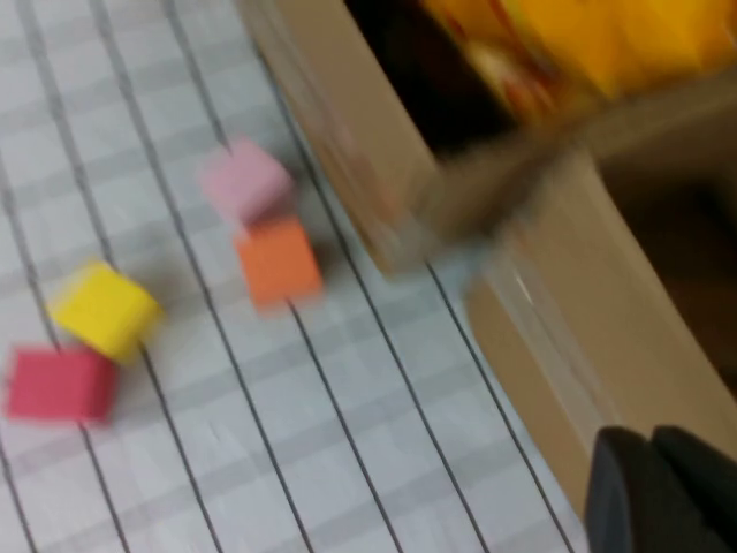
* **the pink cube at (247, 183) aperture needed:** 4cm
